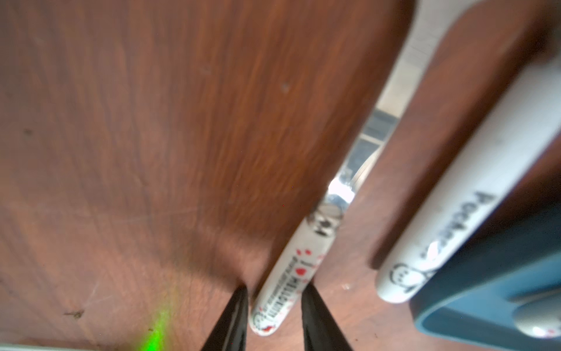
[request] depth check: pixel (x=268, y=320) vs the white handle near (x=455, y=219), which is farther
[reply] pixel (x=268, y=320)
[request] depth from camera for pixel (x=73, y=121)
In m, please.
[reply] 0.041 m
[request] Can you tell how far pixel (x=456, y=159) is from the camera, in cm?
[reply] 4.6 cm
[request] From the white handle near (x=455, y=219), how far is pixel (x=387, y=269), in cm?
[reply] 2.8 cm
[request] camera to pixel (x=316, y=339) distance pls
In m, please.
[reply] 0.069 m
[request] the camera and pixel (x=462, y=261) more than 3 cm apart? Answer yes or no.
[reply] yes
